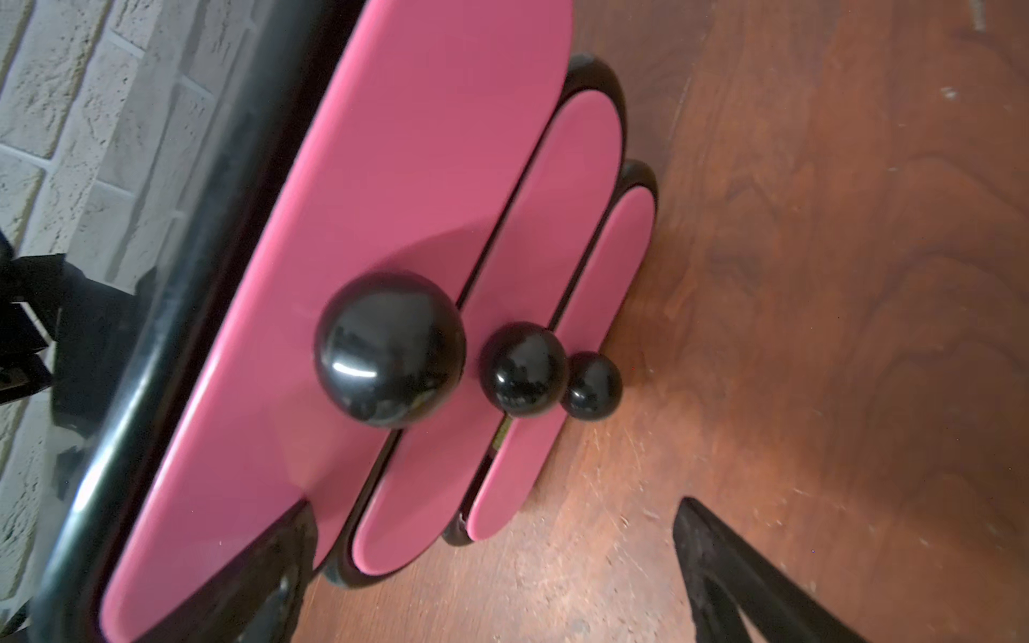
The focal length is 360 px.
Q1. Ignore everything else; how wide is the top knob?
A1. It's about 2.9 cm across.

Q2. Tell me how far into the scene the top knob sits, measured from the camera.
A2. The camera is 6.8 cm from the top knob.

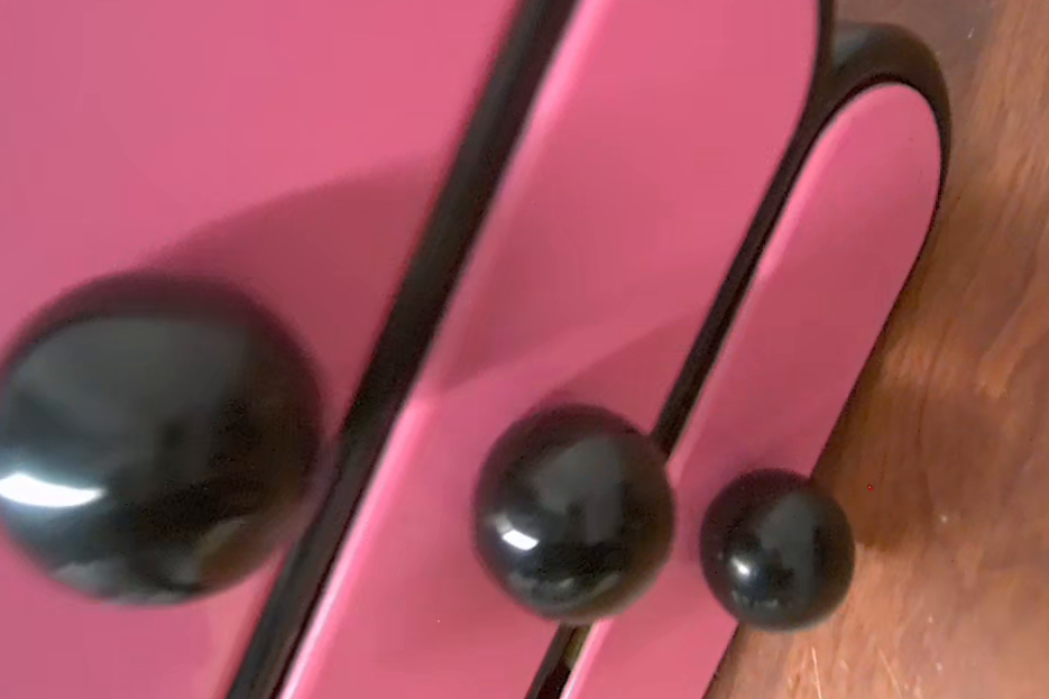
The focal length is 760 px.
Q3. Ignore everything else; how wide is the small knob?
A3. It's about 2.9 cm across.

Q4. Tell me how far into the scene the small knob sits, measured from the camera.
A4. The camera is 14.4 cm from the small knob.

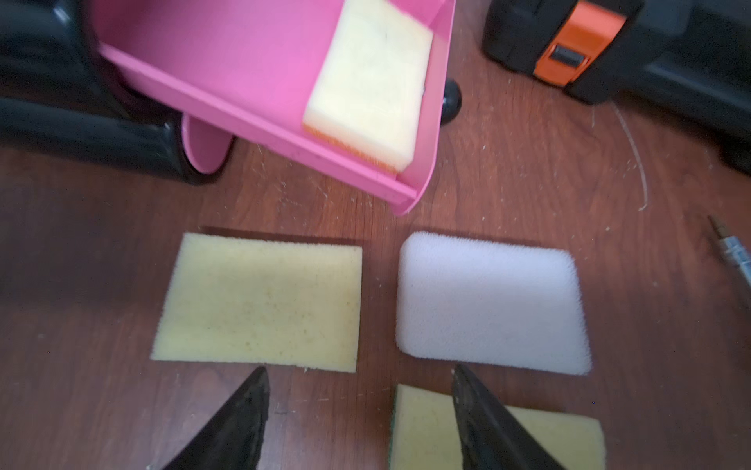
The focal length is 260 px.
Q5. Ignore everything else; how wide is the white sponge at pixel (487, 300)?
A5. It's about 7.6 cm across.

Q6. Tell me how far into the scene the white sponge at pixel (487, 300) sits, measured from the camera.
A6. The camera is 17.1 cm from the white sponge at pixel (487, 300).

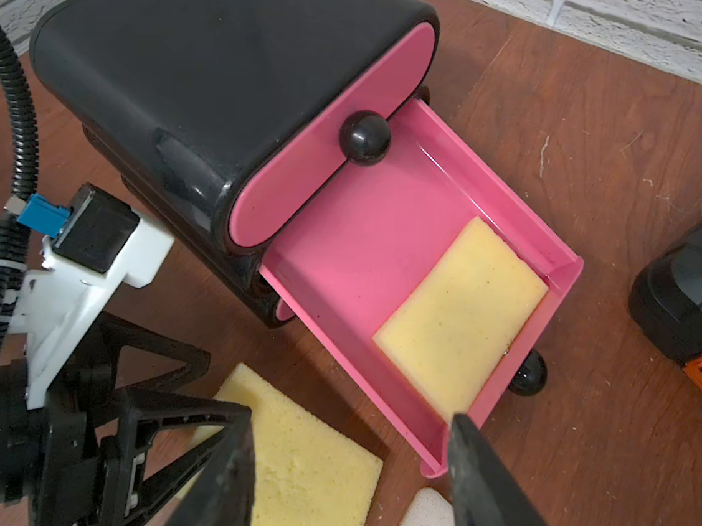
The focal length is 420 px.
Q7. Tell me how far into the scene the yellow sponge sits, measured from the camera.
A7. The camera is 28.8 cm from the yellow sponge.

